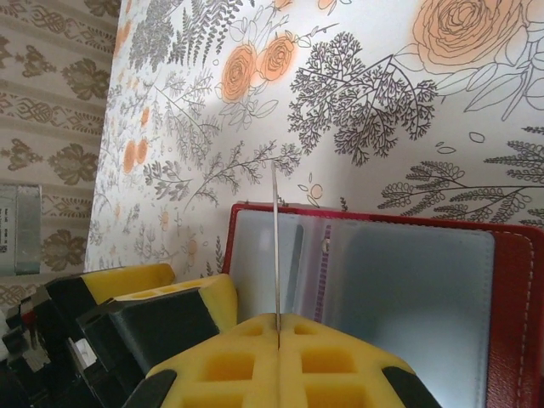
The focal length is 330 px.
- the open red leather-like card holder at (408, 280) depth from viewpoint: 11.8 centimetres
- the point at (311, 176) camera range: 16.6 centimetres
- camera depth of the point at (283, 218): 17.0 centimetres
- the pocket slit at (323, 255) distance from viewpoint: 14.8 centimetres
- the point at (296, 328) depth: 8.1 centimetres
